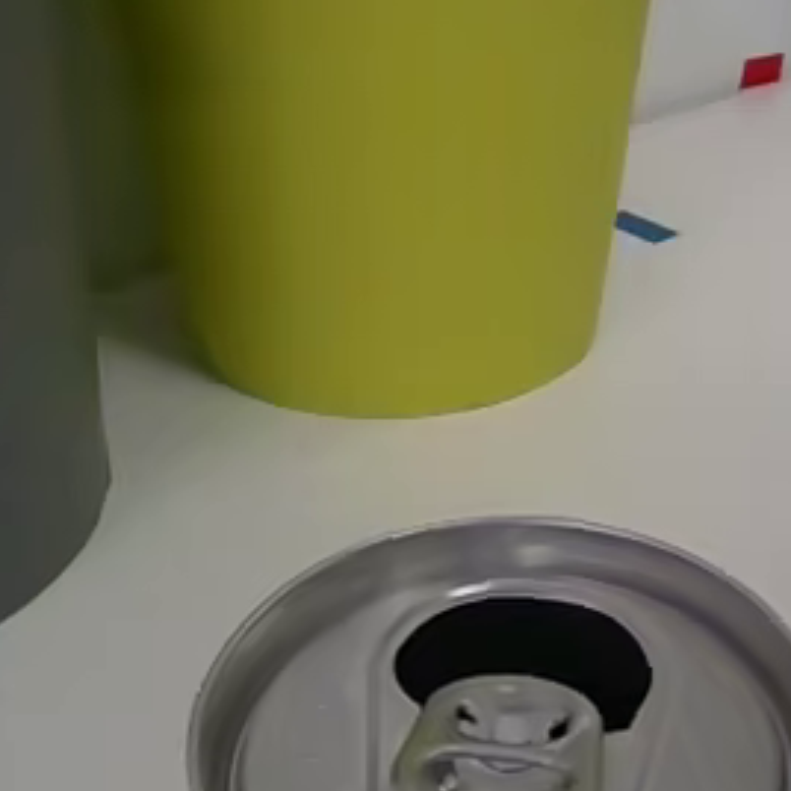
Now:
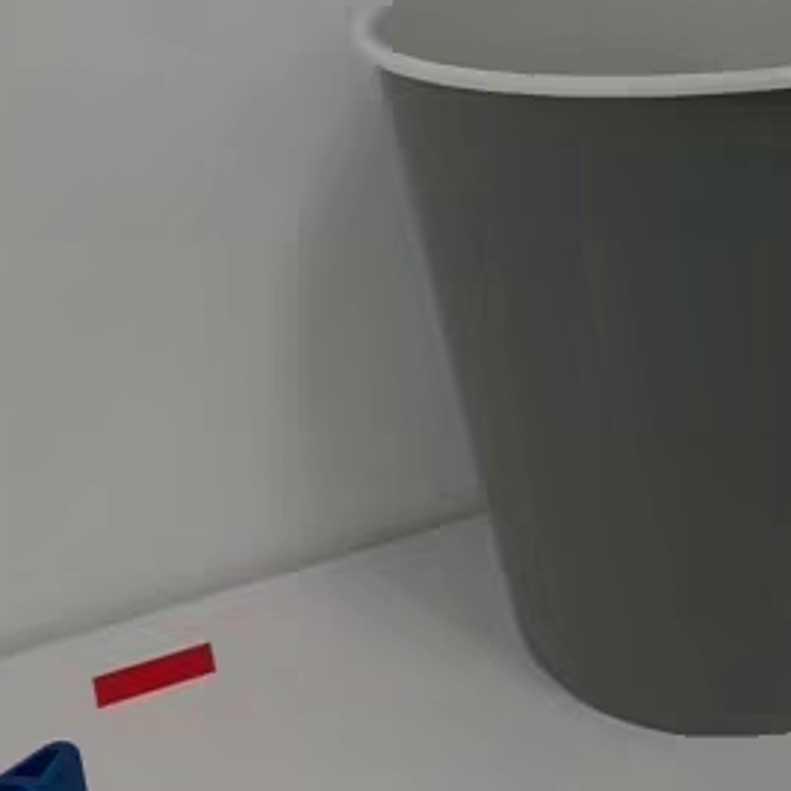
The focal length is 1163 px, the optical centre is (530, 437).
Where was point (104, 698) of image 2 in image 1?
out of view
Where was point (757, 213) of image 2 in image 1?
out of view
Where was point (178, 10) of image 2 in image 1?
out of view
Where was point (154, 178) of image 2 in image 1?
out of view
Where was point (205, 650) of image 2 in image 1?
out of view
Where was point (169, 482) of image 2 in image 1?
out of view
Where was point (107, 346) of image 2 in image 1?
out of view
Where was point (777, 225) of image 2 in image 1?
out of view
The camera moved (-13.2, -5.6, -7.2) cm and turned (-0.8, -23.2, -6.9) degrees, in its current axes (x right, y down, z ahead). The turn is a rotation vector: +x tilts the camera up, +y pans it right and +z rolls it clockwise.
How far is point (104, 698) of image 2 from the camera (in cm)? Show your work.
Same point in image 1: out of view, so can't triangulate
Depth by eye ≈ 43.8 cm
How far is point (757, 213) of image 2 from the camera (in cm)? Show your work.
Same point in image 1: out of view, so can't triangulate
Depth by eye ≈ 27.8 cm
